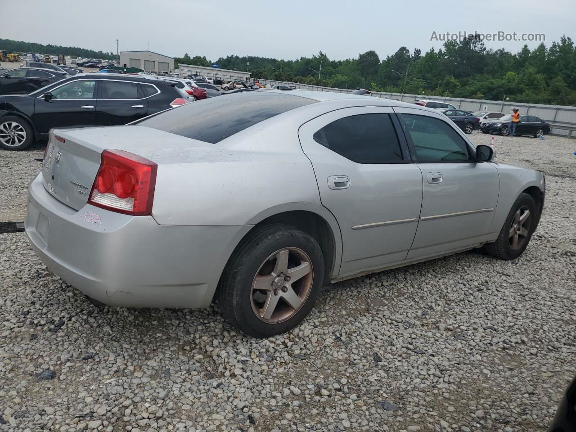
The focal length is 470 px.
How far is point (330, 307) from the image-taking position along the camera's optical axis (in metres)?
3.69

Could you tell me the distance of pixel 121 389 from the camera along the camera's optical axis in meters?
2.51

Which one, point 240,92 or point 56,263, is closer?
point 56,263

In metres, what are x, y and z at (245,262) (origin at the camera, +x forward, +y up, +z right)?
(2.78, -0.27, -0.25)

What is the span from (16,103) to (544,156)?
16709 mm

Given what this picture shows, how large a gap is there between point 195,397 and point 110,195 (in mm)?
1166

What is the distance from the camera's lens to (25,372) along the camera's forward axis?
2.58 m

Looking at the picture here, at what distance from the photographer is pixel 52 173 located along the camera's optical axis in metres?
2.99

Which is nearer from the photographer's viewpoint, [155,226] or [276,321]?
[155,226]

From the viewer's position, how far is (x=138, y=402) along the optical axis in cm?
243

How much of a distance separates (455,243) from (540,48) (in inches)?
3564

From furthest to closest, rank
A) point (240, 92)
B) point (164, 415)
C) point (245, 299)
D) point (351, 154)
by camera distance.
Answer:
point (240, 92) > point (351, 154) > point (245, 299) > point (164, 415)

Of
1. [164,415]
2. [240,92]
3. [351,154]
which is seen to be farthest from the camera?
[240,92]

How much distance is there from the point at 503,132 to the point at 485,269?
984 inches

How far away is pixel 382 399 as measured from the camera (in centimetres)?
266

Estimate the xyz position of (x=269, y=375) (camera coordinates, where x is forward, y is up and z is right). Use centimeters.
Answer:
(278, -94, -11)

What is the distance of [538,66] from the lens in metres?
71.9

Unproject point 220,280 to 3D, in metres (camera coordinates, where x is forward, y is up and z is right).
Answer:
(2.87, -0.39, -0.41)

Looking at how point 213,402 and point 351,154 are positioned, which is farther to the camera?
point 351,154

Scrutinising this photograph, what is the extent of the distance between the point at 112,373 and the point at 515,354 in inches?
104

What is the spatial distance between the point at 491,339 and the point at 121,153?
2.82m

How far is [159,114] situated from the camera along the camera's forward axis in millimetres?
3947

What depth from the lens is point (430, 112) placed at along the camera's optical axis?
417cm
